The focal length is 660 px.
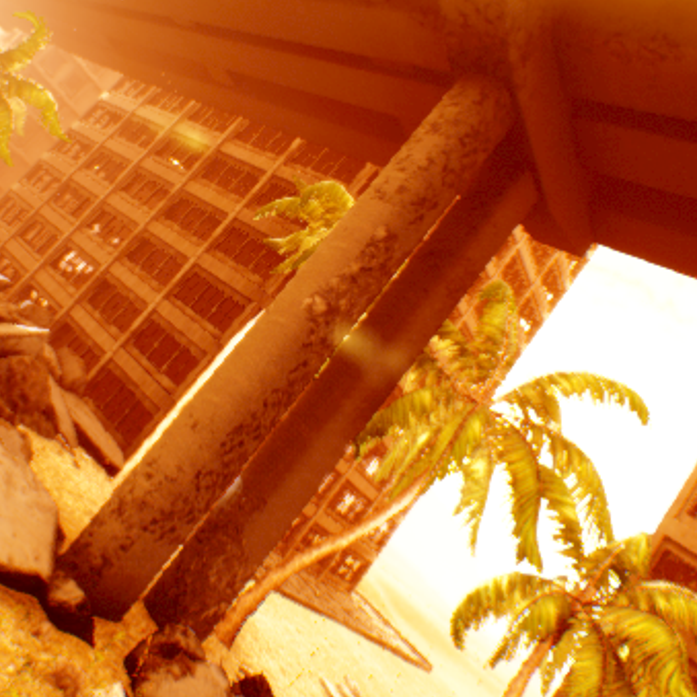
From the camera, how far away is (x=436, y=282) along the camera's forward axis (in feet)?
52.7

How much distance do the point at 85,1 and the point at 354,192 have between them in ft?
61.9

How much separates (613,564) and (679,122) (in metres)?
9.42

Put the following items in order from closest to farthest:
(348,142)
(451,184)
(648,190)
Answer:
(451,184) < (648,190) < (348,142)

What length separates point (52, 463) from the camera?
684 inches

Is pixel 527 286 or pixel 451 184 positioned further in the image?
pixel 527 286

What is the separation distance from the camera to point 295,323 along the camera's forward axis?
43.2 ft

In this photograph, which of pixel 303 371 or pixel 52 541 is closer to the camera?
pixel 52 541

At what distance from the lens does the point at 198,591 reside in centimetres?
1473

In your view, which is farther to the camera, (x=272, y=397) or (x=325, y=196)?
(x=325, y=196)

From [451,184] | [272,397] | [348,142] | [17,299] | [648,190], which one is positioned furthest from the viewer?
[17,299]

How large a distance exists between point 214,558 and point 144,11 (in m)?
23.9

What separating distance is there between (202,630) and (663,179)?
48.4 ft

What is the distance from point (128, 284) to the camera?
106 feet

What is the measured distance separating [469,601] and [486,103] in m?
10.7

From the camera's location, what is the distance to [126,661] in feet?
39.3

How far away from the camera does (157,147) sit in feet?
124

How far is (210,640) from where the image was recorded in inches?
654

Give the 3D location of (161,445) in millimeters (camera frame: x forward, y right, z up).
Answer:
(12931, -3692, -1795)

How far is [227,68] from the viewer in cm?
2668

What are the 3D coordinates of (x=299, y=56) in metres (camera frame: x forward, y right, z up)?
(21.86, -1.75, 10.36)

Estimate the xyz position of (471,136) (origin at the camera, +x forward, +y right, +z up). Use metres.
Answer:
(14.22, 2.64, 4.67)

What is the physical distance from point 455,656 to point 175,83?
71538 millimetres
